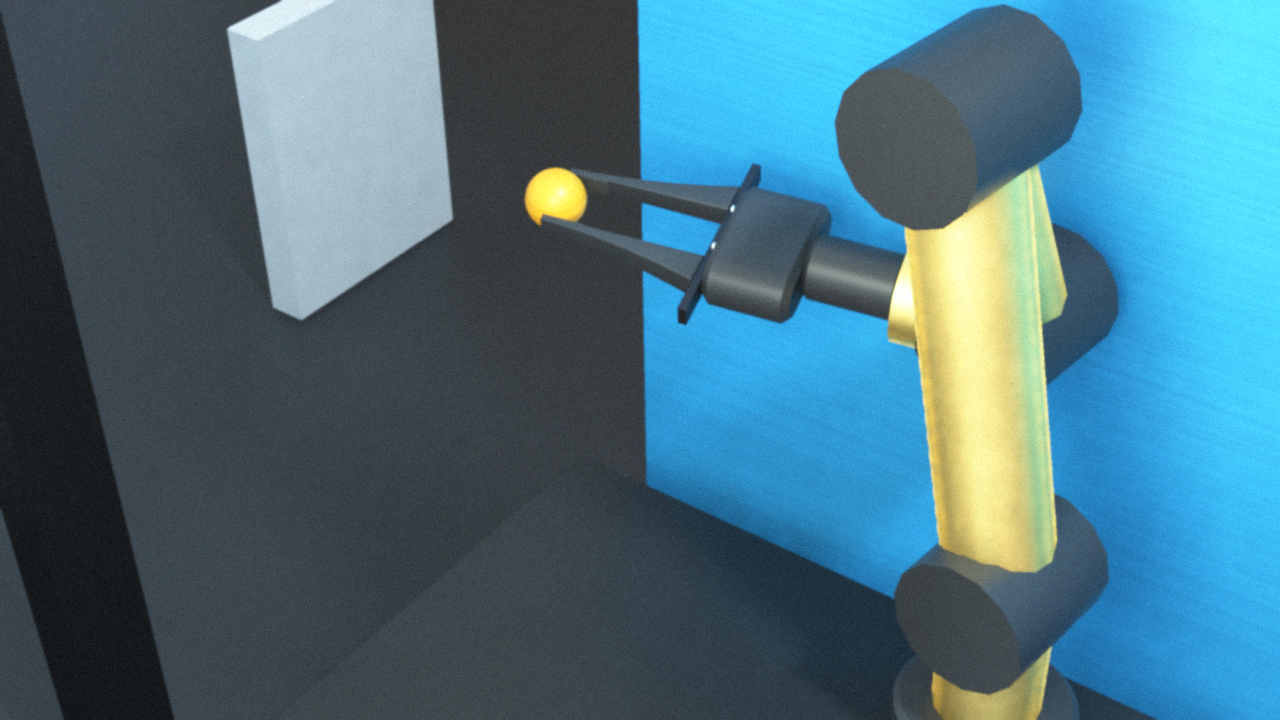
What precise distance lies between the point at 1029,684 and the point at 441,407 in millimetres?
1833

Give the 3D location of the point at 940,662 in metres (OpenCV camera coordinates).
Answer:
(0.173, 0.174, 1.039)

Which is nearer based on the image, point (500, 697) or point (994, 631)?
point (994, 631)

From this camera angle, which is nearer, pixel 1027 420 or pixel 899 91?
pixel 899 91

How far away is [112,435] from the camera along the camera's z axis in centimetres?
275.8

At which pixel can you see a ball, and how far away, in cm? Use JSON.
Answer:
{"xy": [556, 195], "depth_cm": 115.1}

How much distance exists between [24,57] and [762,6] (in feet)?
9.813

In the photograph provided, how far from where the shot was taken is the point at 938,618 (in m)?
1.023

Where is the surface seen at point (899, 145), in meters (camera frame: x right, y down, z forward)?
(0.127, -0.105, 0.881)

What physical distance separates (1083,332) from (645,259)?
0.883 ft

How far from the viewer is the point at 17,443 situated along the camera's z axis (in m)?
1.806

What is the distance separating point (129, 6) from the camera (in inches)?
156.84

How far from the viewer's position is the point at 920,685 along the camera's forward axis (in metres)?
1.108

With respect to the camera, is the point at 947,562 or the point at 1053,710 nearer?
the point at 947,562

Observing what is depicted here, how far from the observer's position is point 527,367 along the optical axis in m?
2.882

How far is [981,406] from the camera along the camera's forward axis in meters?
0.951

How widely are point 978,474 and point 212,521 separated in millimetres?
1816

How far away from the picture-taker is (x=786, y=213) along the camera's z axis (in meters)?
1.128
